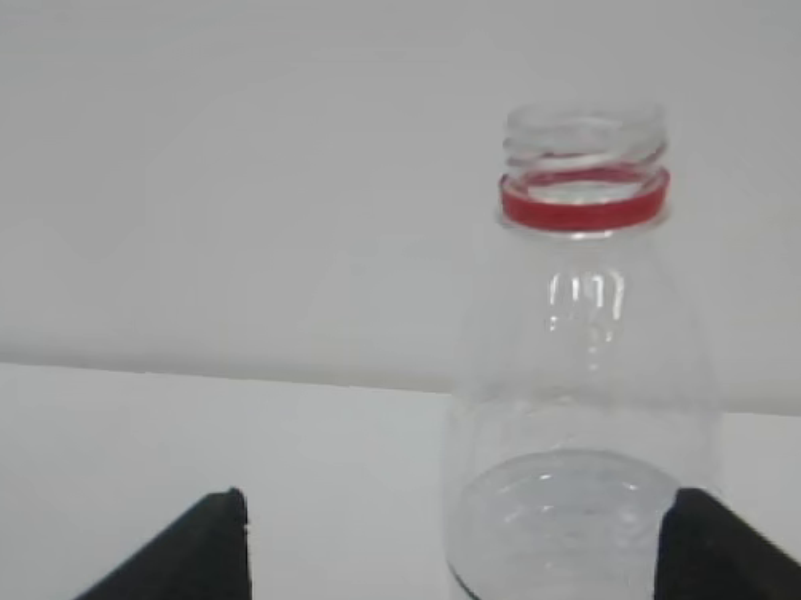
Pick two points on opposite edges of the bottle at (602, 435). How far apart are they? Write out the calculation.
True size ~ 14.3 cm
Endpoints: (445, 435), (714, 435)
Size in pixels = 714 - 445 = 269 px
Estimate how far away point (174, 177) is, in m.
0.462
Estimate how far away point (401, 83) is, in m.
0.404
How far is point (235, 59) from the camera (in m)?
0.419
